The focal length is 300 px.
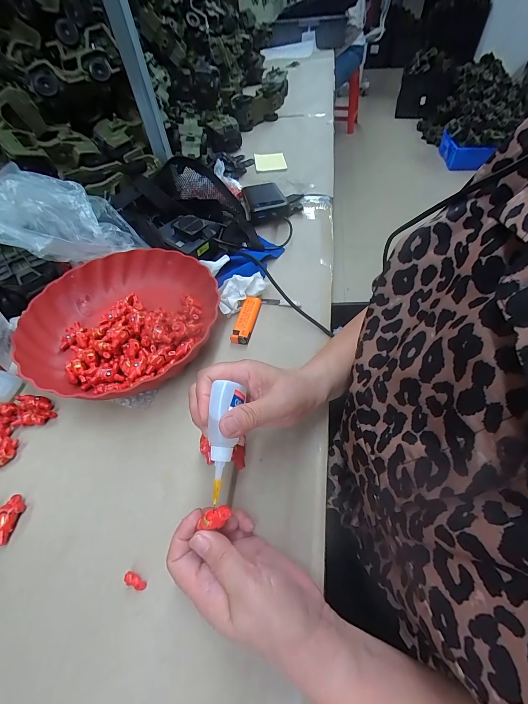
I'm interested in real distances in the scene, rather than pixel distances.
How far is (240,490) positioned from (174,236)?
1.275 ft

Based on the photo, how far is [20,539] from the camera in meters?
0.275

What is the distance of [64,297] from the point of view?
436 millimetres

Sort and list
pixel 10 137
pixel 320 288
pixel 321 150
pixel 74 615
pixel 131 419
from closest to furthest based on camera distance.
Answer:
pixel 74 615
pixel 131 419
pixel 320 288
pixel 10 137
pixel 321 150

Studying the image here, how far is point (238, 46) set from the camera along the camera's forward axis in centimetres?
122.5

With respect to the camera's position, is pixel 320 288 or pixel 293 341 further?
pixel 320 288

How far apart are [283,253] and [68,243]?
0.321m

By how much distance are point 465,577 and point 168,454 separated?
0.259 metres

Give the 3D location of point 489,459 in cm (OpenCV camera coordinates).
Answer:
(11.9, 5.7, 15.8)

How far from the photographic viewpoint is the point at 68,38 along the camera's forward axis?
0.684 metres

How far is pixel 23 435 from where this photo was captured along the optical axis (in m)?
0.341

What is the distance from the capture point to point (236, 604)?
0.189 meters

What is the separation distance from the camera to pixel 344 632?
20.6 cm

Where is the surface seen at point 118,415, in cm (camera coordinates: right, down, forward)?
(-17.0, 7.4, 35.0)

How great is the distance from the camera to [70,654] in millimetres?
226

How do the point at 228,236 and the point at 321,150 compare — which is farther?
the point at 321,150

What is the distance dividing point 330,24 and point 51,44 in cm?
191.0

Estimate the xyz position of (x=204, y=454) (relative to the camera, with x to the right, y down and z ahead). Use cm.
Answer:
(-6.0, 10.4, 30.5)

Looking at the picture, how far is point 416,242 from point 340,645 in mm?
298

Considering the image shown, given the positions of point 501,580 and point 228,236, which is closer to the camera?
point 501,580

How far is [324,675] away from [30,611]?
234 mm

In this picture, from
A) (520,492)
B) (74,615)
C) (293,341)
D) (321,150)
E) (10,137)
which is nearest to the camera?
(520,492)

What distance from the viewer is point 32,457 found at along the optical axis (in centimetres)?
32.6
